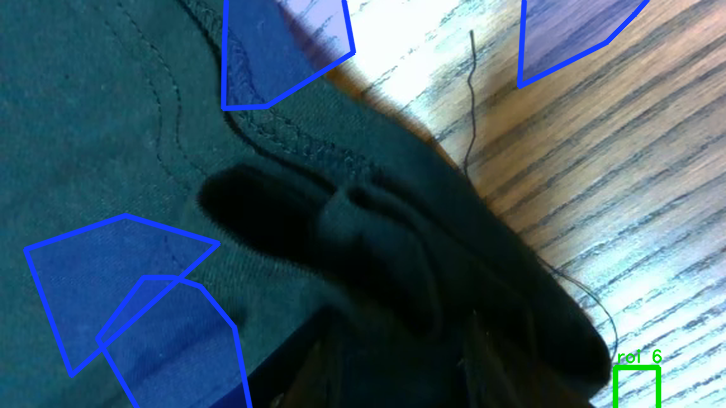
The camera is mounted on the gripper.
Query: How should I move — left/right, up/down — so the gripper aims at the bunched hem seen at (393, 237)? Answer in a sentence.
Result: The planar move that aligns the end effector with the bunched hem seen at (393, 237) is 0.2 cm left and 2.1 cm up.
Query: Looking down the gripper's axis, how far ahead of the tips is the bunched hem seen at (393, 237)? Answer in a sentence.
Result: Only counting the approach direction, the bunched hem seen at (393, 237) is forward of the fingertip plane by 0.6 cm.
